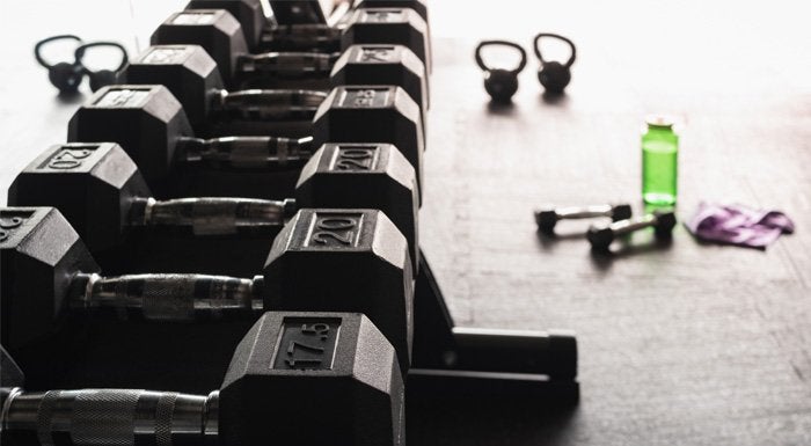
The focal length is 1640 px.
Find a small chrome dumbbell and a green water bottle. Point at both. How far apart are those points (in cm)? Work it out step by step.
Small chrome dumbbell: at (579, 213), depth ≈ 319.1 cm
Green water bottle: at (659, 162), depth ≈ 332.4 cm
Offset in the image plane ≈ 20.4 cm
Depth offset = 332.4 - 319.1 = 13.3 cm
Straight-line distance = √(offset in the image plane² + depth offset²) = √(20.4² + 13.3²) = 24.4 cm
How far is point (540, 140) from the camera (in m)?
3.69
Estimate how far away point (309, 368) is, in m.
1.45
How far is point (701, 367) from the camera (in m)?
2.56
